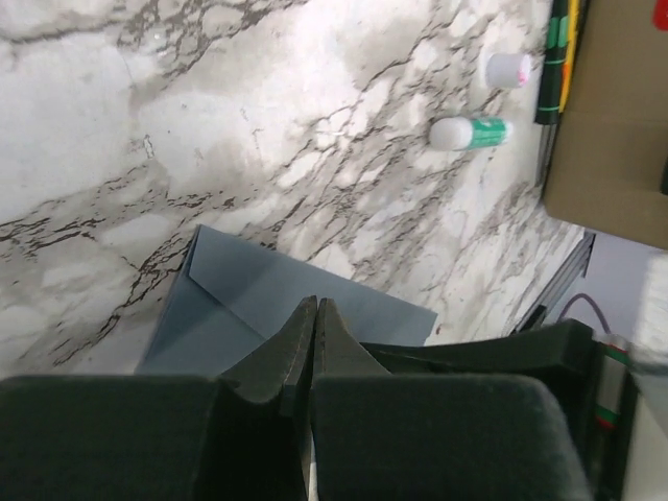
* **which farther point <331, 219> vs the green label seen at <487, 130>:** the green label seen at <487, 130>
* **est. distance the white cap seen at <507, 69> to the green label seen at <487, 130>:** 4.5 cm
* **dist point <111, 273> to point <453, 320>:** 28.6 cm
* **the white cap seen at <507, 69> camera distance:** 25.2 cm
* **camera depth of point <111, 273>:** 12.4 cm
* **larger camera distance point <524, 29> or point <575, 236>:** point <575, 236>
